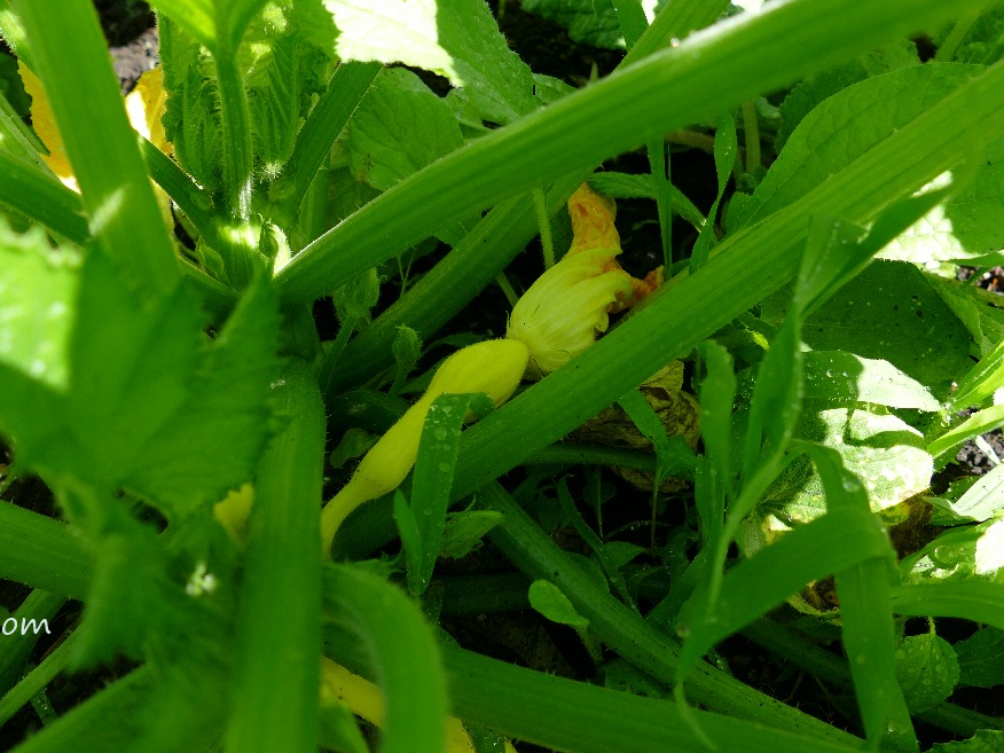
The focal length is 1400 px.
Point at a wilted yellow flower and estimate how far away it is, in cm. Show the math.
Pixel: (578, 289)
Opposite edges: (534, 376), (614, 202)
Size in pixels = √((614 - 534)² + (376 - 202)²) = 192 px
True size ≈ 7.6 cm
Depth = focal length · true size / size in pixels = 1400 · 7.6 / 192 = 55.4 cm
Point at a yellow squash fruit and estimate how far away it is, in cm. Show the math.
Pixel: (409, 429)
Opposite edges: (322, 524), (517, 342)
Size in pixels = √((517 - 322)² + (524 - 342)²) = 267 px
True size ≈ 9.6 cm
Depth = focal length · true size / size in pixels = 1400 · 9.6 / 267 = 50.3 cm
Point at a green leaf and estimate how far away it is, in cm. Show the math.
Pixel: (848, 132)
Opposite edges: (727, 217), (974, 67)
Size in pixels = √((974 - 727)² + (217 - 67)²) = 289 px
True size ≈ 10.7 cm
Depth = focal length · true size / size in pixels = 1400 · 10.7 / 289 = 51.8 cm
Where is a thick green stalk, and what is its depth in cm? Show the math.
Pixel: (637, 628)
Opposite edges: (479, 499), (856, 744)
Size in pixels = √((856 - 479)² + (744 - 499)²) = 450 px
True size ≈ 16.0 cm
Depth = focal length · true size / size in pixels = 1400 · 16.0 / 450 = 49.8 cm
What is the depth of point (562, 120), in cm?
40.7
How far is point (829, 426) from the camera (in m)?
0.51
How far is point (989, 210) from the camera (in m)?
0.50
